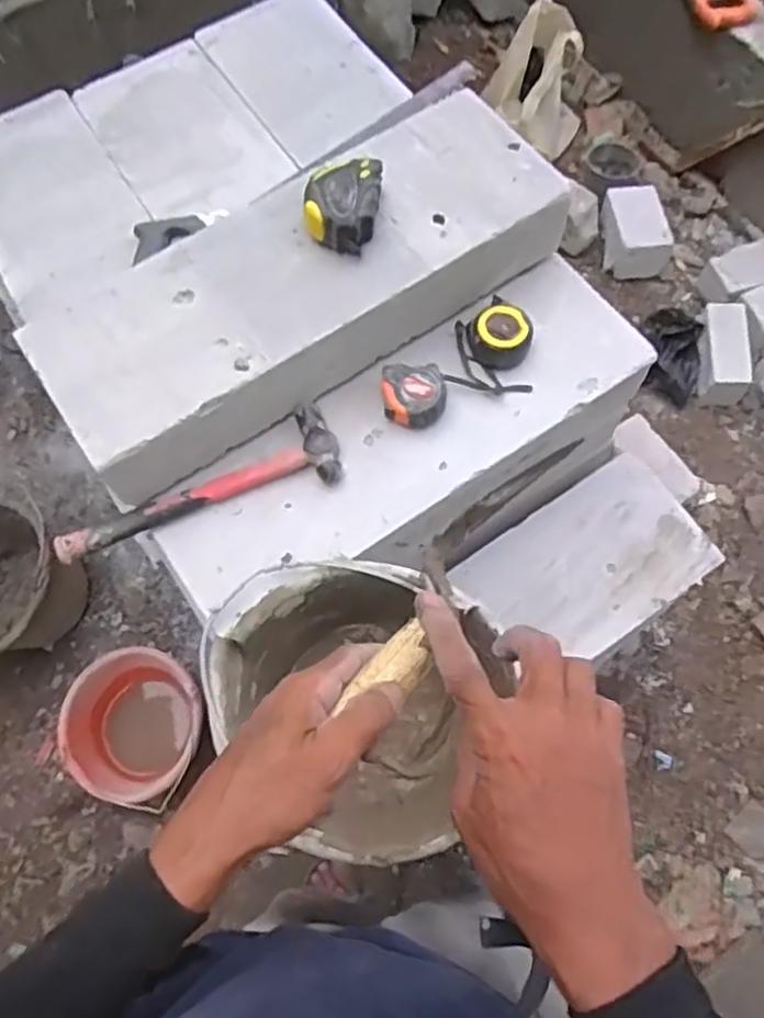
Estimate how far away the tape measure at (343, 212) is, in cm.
77.6
